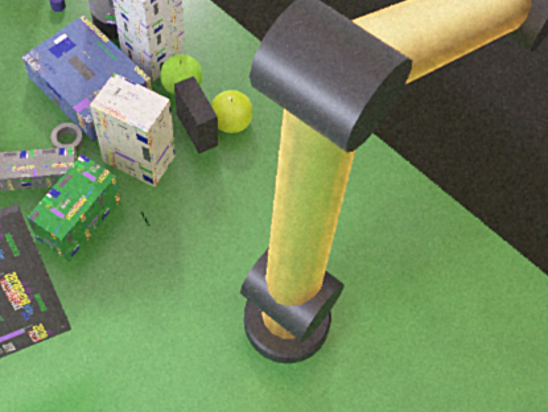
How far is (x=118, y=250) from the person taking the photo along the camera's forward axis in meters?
1.359

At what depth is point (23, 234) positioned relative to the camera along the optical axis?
0.914 meters

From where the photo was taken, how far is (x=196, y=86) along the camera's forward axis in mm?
1385

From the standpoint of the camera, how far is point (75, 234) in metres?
1.312

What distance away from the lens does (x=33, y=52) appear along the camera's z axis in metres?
1.436

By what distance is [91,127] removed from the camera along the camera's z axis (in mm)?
1400

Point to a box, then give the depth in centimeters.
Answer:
(134,128), 126.9 centimeters

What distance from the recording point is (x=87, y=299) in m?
1.324

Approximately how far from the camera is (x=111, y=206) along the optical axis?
1.374m
